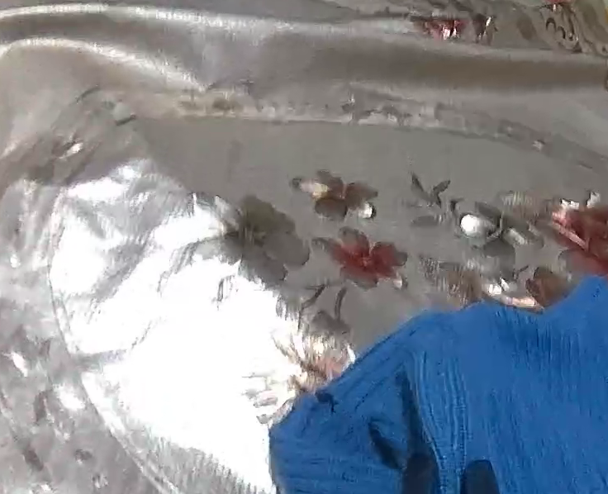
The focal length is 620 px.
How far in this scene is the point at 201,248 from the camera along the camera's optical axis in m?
0.233

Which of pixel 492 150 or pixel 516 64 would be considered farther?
pixel 516 64

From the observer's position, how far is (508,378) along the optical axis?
0.693 feet

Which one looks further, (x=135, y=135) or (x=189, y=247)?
(x=135, y=135)

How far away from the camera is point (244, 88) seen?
336 mm

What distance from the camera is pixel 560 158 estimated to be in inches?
14.74

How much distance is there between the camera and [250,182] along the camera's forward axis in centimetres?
27.6

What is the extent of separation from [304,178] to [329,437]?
14.3cm

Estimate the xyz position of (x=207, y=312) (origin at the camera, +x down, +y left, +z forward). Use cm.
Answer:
(2.2, 3.5, 21.7)

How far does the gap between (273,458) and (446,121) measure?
257 millimetres

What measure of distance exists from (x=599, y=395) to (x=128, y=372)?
17.9cm

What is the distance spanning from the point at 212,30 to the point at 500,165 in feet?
0.610

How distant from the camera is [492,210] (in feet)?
1.025

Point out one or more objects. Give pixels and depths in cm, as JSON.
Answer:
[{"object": "shiny floral bedspread", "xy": [116, 168], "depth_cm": 25.3}]

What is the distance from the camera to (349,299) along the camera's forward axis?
0.771 feet

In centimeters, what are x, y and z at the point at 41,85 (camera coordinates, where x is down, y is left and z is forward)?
(-8.3, 13.5, 28.4)

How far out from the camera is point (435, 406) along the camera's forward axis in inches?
7.22
